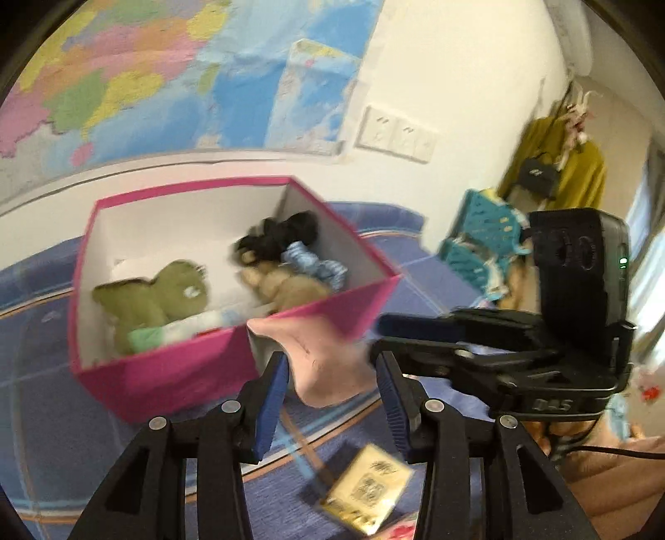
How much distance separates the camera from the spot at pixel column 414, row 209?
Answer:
Somewhere near 26.1 in.
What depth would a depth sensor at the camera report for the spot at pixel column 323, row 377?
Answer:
The camera is 4.8 in from the spot at pixel column 323, row 377.
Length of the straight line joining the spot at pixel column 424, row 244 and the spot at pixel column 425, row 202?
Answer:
The distance is about 7.8 in.
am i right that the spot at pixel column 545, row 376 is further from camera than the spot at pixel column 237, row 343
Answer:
No.
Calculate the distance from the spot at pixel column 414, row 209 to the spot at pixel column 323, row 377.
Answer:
Around 25.4 in.
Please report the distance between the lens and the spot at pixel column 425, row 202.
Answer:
About 26.4 in from the camera.
